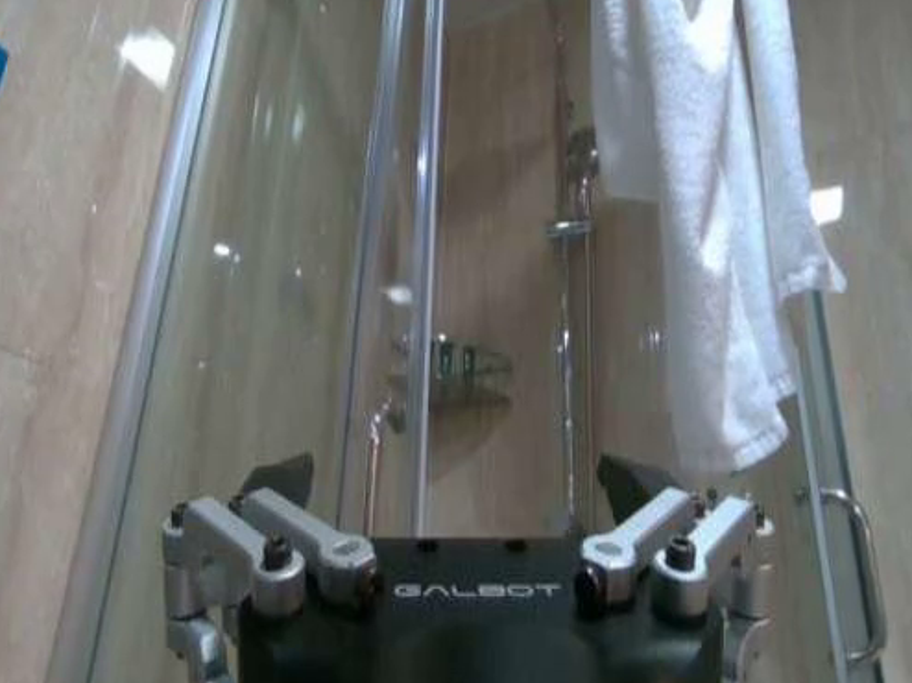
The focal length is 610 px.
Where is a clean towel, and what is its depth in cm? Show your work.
Pixel: (693, 47)
Endpoints: (601, 157), (798, 118)
Apparent size = √((798 - 601)² + (157 - 118)²) = 201 px
Physical size ≈ 22.8 cm
Distance = focal length · physical size / apparent size = 610 · 22.8 / 201 = 69.2 cm
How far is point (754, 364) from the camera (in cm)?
58.7
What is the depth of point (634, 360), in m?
1.386
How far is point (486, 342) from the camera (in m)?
1.587
